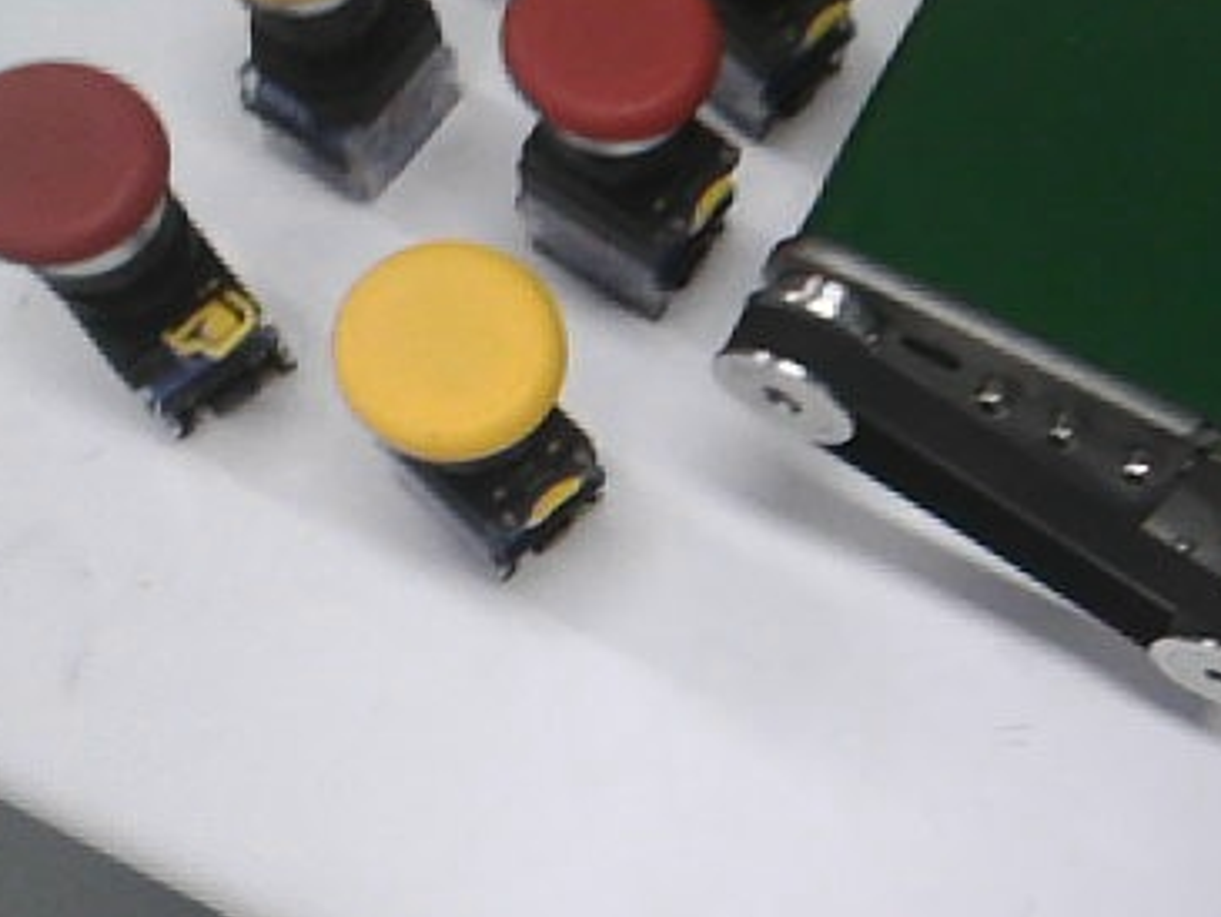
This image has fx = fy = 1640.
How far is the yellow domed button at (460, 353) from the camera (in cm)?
26.0
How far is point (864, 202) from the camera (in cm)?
28.6
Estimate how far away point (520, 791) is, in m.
0.327
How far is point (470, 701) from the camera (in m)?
0.330
